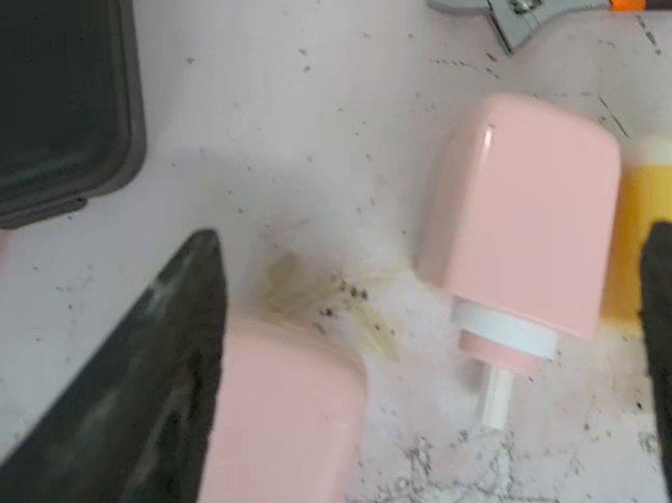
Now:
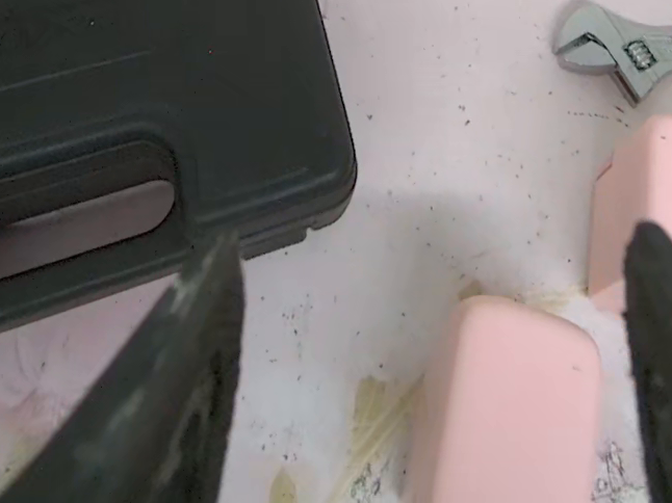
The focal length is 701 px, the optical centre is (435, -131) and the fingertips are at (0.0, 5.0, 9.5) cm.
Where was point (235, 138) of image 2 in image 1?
out of view
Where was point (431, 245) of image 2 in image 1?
[242, 212]
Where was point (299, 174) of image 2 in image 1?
[36, 155]
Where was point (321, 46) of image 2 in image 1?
out of view
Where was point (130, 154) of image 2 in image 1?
out of view
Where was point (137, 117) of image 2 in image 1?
out of view
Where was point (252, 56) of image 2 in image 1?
out of view
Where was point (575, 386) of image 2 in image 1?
[324, 435]
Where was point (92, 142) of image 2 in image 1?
out of view
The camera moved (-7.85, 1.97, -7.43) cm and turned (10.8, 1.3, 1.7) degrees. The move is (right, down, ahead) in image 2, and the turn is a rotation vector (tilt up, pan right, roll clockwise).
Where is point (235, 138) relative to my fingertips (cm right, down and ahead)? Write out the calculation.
Same point in image 1: out of view, so can't triangulate
Estimated depth ≈ 28.3 cm
Right of the camera ≈ -8.1 cm
Down from the camera ≈ 10.2 cm
From the fingertips = (right, down, depth) − fingertips = (-8.1, 10.2, 28.3) − (0.0, 5.0, 9.5) = (-8.1, 5.2, 18.8) cm
Between the fingers? no
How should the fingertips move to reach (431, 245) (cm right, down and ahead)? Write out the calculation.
Same point in image 1: (242, 212)
Lens distortion: small
With the camera's turn undone = (242, 212) rotated by (-10.8, -1.3, -1.7) degrees = (213, 405)
Shift in x = 213 − 431 = -218 px
Pixels from centre = 213 − 435 = -222 px
Depth = (focal length × move right − pixels from centre × move ahead) / shift = (701 × (-7.85) − (-222) × (-7.43)) / (-218) = (-5502.85 − 1649.46) / (-218) = -7152.31 / (-218) = 32.8 cm
Right of the camera ≈ -0.2 cm
Down from the camera ≈ 16.5 cm
From the fingertips = (right, down, depth) − fingertips = (-0.2, 16.5, 32.8) − (0.0, 5.0, 9.5) = (-0.2, 11.5, 23.3) cm
Between the fingers? no
